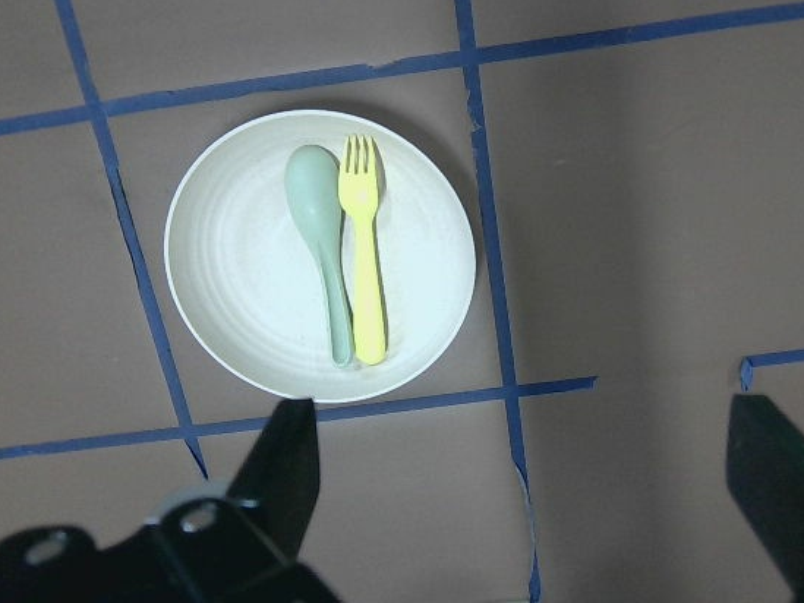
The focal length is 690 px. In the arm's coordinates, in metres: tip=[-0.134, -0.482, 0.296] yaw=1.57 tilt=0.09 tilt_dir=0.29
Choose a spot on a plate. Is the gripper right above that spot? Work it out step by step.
Plate: pixel (243, 280)
Spot straight below the gripper: (487, 175)
Gap right in the image: about -0.168 m
Gap up in the image: about -0.069 m
Image right, in the arm's axes = (cos(yaw), sin(yaw)) = (cos(1.57), sin(1.57)) = (0.001, 1.000)
Image up, in the arm's axes = (-sin(yaw), cos(yaw)) = (-1.000, 0.001)
Move = gap right * image right + gap up * image up = -0.168 * (0.001, 1.000) + (-0.069) * (-1.000, 0.001) = (0.069, -0.168) m
Goal = tip + move = (-0.134, -0.482) + (0.069, -0.168) = (-0.065, -0.650) m
Length of the move = sqrt(0.069^2 + (-0.168)^2) = 0.182 m
Lined up (within 0.02 m)? 0.182 >= 0.02, so no
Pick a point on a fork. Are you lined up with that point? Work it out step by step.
Fork: pixel (358, 171)
Spot straight below the gripper: (487, 175)
Gap right in the image: about -0.082 m
Gap up in the image: about 0.007 m
Image right, in the arm's axes = (cos(yaw), sin(yaw)) = (cos(1.57), sin(1.57)) = (0.001, 1.000)
Image up, in the arm's axes = (-sin(yaw), cos(yaw)) = (-1.000, 0.001)
Move = gap right * image right + gap up * image up = -0.082 * (0.001, 1.000) + 0.007 * (-1.000, 0.001) = (-0.007, -0.082) m
Goal = tip + move = (-0.134, -0.482) + (-0.007, -0.082) = (-0.141, -0.564) m
Length of the move = sqrt((-0.007)^2 + (-0.082)^2) = 0.082 m
Lined up (within 0.02 m)? 0.082 >= 0.02, so no
